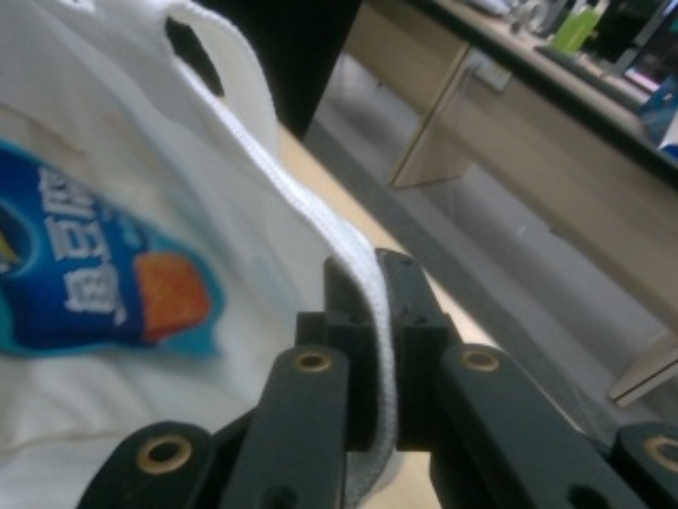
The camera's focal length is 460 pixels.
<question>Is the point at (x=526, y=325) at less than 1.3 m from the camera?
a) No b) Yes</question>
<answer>a)</answer>
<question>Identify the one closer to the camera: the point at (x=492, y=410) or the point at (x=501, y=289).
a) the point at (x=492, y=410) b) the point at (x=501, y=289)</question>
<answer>a)</answer>
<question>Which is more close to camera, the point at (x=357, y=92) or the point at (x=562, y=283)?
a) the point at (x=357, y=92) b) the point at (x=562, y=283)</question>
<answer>b)</answer>
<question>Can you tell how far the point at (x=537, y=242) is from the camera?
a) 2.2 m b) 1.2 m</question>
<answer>a)</answer>
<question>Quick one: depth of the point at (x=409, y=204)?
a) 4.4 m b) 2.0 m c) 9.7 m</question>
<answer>b)</answer>
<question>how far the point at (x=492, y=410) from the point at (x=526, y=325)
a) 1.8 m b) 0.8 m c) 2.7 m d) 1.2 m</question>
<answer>a)</answer>
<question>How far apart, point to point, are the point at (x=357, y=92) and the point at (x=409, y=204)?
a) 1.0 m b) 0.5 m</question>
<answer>a)</answer>
